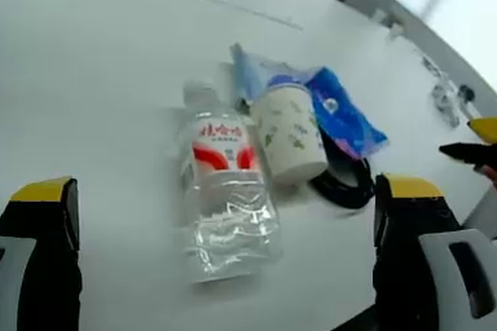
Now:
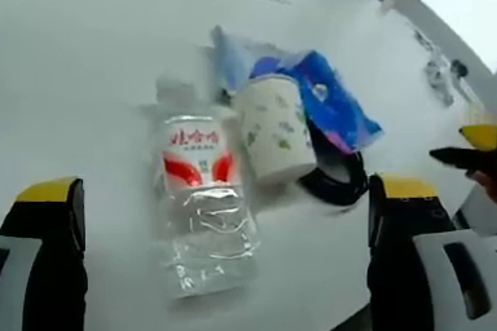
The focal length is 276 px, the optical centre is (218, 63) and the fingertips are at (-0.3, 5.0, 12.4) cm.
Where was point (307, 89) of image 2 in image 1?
[318, 102]
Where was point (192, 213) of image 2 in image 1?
[219, 195]
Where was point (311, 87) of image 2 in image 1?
[322, 101]
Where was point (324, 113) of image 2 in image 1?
[334, 124]
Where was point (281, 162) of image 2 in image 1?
[295, 160]
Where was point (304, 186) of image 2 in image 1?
[315, 189]
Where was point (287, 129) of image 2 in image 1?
[301, 131]
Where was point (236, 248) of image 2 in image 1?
[256, 236]
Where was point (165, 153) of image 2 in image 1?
[194, 143]
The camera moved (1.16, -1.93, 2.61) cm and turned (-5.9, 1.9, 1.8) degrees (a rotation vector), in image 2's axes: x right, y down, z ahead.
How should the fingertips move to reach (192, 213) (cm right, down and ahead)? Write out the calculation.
Same point in image 1: (219, 195)
Lens distortion: too large to triangulate
Depth ≈ 13.8 cm
Right of the camera ≈ -1.4 cm
Down from the camera ≈ 8.5 cm
From the fingertips = (right, down, depth) - fingertips = (-1.4, 8.5, 13.8) - (-0.3, 5.0, 12.4) = (-1.1, 3.5, 1.4) cm
Is that point where the fingertips would close? no
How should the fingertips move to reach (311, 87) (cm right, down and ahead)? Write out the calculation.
Same point in image 1: (322, 101)
Lens distortion: too large to triangulate
Depth ≈ 31.5 cm
Right of the camera ≈ 11.1 cm
Down from the camera ≈ 2.8 cm
From the fingertips = (right, down, depth) - fingertips = (11.1, 2.8, 31.5) - (-0.3, 5.0, 12.4) = (11.4, -2.2, 19.1) cm
Is that point where the fingertips would close? no
